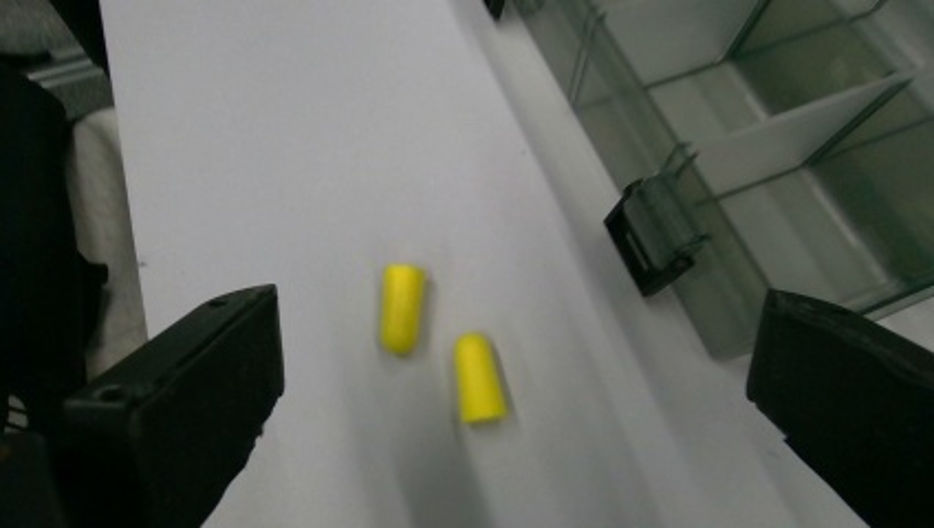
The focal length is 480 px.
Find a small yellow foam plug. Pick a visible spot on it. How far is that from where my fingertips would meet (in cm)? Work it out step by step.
Where the fingertips would meet: pixel (504, 291), depth ≈ 11.2 cm
Small yellow foam plug: pixel (474, 361), depth ≈ 13.1 cm
Ahead = object depth − fingertip depth = 13.1 − 11.2 = 1.9 cm
Right of the fingertips ≈ -0.7 cm
Down from the fingertips ≈ 2.0 cm
Total distance = √(ahead² + right² + down²) = √(1.9² + (-0.7)² + 2.0²) = 2.8 cm
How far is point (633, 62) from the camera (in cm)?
15.6
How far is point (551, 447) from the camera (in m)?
0.13
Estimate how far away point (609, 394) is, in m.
0.14
